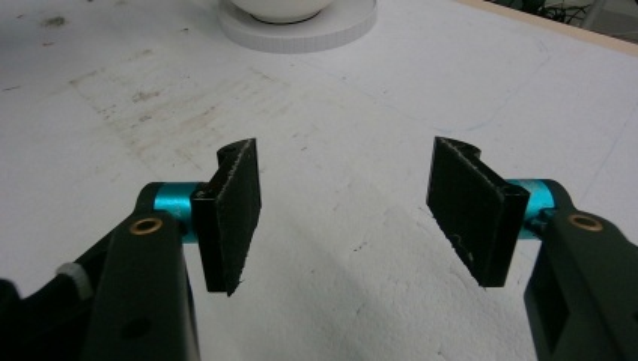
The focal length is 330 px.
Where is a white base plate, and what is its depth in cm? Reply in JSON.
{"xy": [343, 20], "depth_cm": 31.3}
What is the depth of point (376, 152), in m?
0.214
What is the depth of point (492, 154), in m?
0.210
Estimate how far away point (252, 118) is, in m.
0.242
